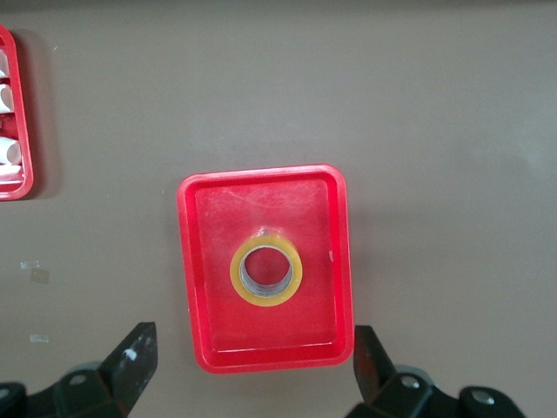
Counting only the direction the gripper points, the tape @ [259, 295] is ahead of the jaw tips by 35.0cm.
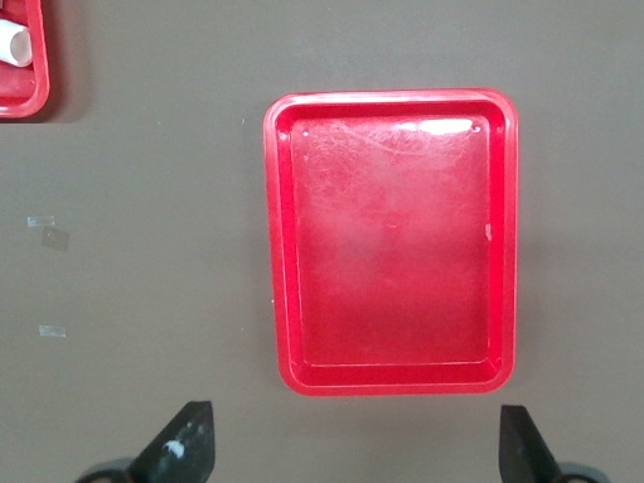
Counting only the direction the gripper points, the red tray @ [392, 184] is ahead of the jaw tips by 39.1cm.
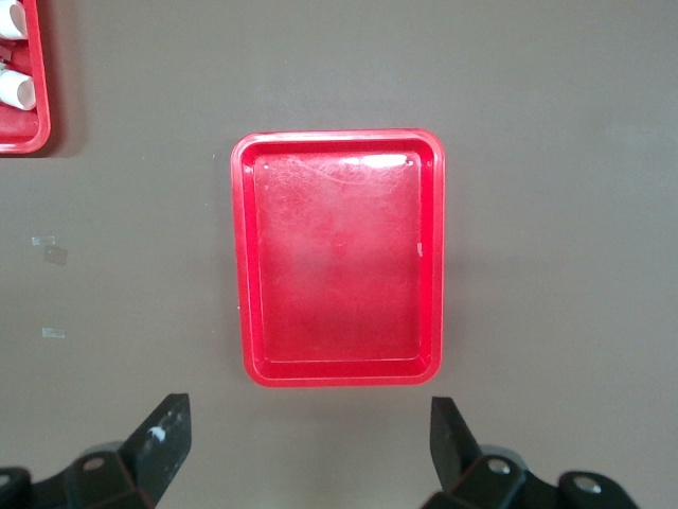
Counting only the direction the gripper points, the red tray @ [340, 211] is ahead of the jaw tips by 39.2cm.
